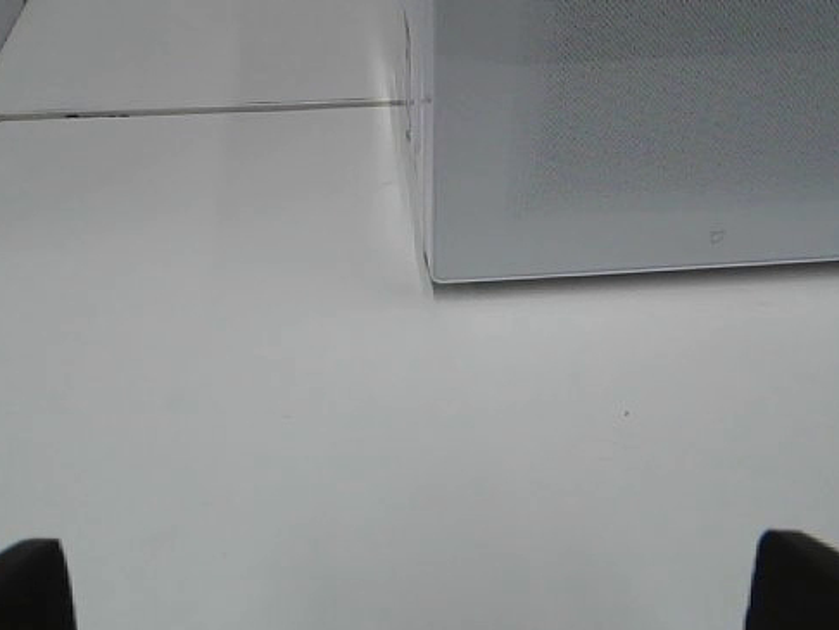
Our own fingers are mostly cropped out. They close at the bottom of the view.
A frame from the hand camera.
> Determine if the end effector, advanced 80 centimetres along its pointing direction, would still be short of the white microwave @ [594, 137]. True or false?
False.
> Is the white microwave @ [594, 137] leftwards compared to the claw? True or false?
False.
